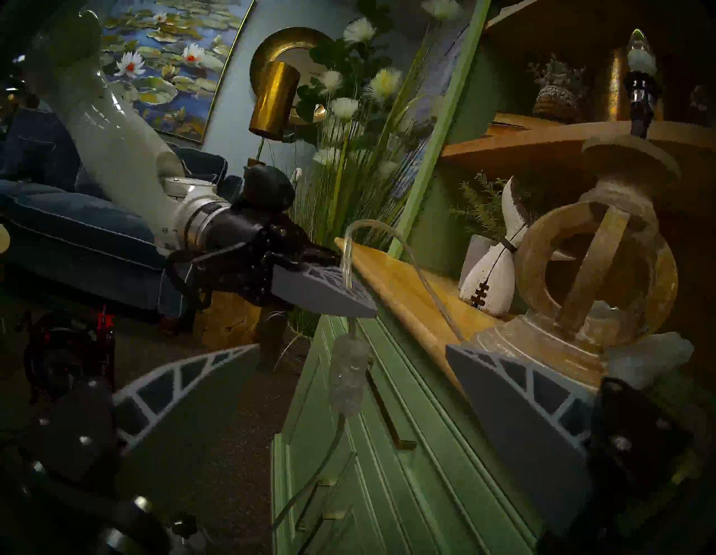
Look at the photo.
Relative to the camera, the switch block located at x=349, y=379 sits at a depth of 191 mm.
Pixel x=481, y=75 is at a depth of 641 mm.
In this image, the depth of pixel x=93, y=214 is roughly 1064 mm.
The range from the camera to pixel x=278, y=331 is 1417 mm.
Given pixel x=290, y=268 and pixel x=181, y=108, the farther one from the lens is pixel x=181, y=108.
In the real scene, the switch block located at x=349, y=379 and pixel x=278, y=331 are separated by 1307 mm, point to point.
